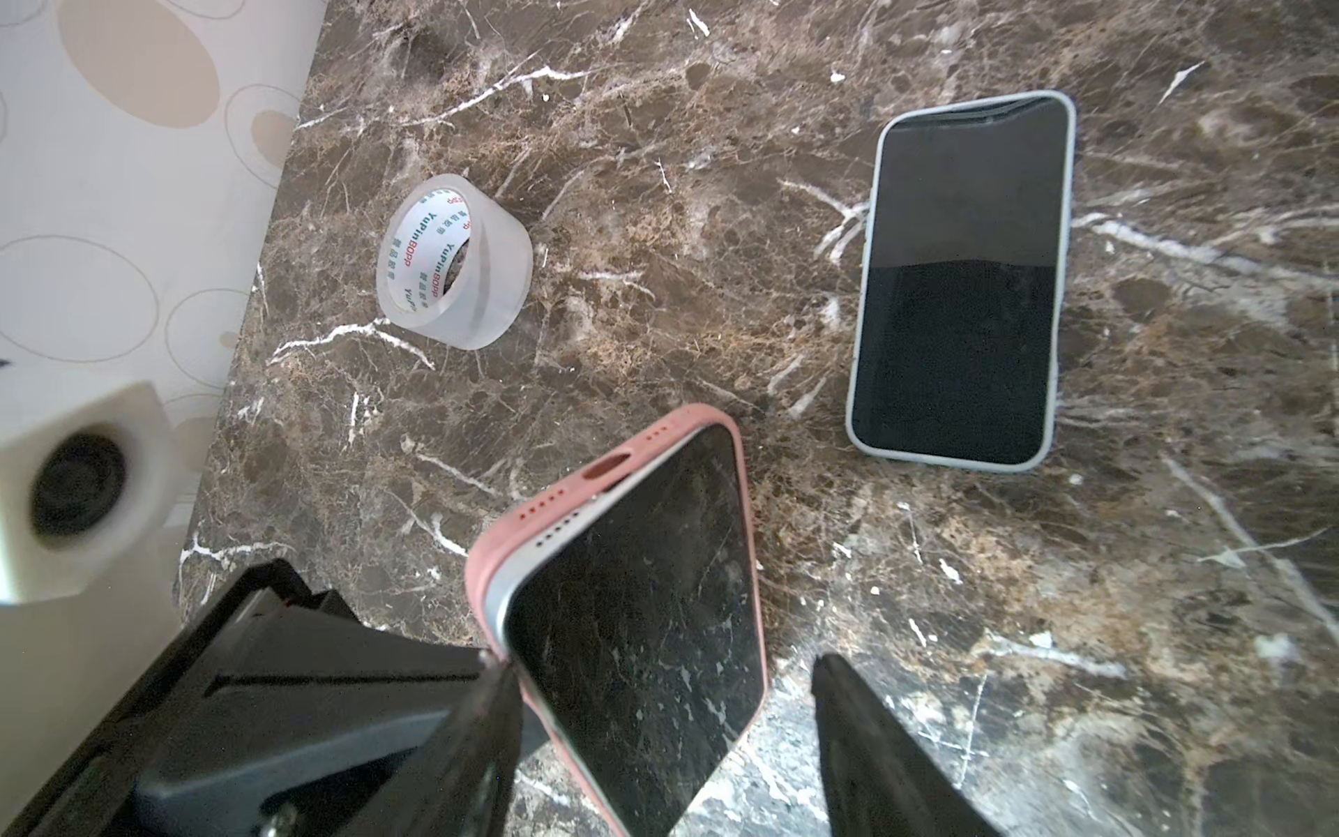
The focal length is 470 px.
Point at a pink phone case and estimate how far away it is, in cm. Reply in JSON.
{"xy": [634, 455], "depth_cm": 10.5}
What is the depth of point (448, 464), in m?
0.33
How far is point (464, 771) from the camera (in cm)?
7.1
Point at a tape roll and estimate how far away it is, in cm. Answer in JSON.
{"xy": [439, 234], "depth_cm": 33.7}
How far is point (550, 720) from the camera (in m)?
0.11
